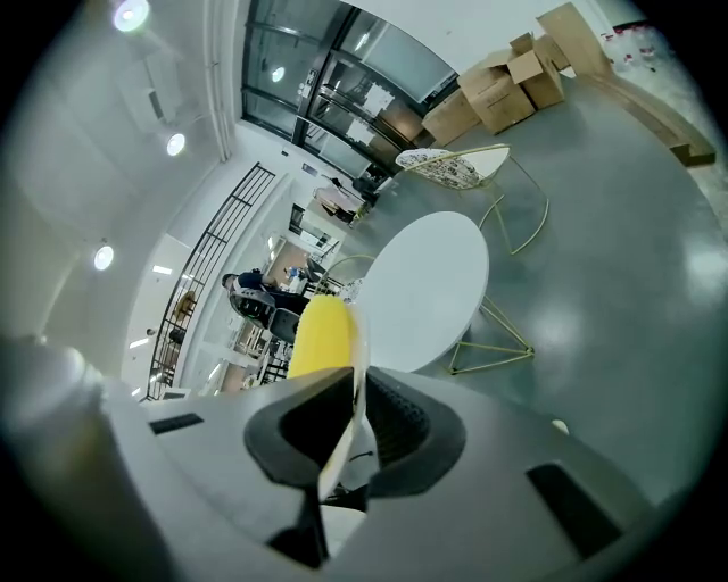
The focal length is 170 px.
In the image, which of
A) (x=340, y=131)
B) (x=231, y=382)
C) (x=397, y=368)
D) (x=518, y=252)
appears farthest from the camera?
(x=231, y=382)

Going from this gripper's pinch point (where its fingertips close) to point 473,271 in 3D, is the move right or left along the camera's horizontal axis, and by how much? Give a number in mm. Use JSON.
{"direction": "right", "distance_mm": 217}

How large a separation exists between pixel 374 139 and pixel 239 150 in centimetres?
436.8

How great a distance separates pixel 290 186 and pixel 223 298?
3861 mm

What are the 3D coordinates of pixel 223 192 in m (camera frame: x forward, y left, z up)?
(3.772, 4.033, 2.722)

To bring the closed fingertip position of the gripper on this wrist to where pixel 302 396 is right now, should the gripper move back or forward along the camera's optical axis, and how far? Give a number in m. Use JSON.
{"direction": "back", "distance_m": 0.042}

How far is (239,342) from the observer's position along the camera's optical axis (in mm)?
4052

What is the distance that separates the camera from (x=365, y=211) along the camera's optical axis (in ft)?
14.805

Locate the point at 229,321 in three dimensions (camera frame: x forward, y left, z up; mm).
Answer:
(3927, 3638, -928)

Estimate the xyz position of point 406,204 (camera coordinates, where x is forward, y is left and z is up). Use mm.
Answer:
(2594, -701, 1350)

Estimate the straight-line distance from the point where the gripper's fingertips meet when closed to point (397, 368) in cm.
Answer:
28.0

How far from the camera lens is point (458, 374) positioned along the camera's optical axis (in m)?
0.790

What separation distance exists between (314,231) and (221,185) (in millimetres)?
3390

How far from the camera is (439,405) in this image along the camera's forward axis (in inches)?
2.33

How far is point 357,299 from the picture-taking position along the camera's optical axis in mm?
688

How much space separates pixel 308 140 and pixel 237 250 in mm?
3509

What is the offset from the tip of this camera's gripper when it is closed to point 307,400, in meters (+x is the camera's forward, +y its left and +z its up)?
(-0.042, 0.017, 0.004)

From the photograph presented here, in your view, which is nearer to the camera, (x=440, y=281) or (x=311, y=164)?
(x=440, y=281)

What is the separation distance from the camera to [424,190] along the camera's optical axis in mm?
2296

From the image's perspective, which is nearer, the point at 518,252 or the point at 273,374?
the point at 518,252

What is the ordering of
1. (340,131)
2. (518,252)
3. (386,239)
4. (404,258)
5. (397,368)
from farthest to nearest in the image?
(340,131) → (386,239) → (518,252) → (404,258) → (397,368)

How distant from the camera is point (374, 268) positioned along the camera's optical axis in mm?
689

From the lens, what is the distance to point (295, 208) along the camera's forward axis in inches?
223.84

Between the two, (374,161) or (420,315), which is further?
(374,161)

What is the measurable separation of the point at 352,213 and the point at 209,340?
5354mm

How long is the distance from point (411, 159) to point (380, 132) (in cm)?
350.3

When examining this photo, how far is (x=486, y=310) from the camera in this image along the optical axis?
81.6 cm
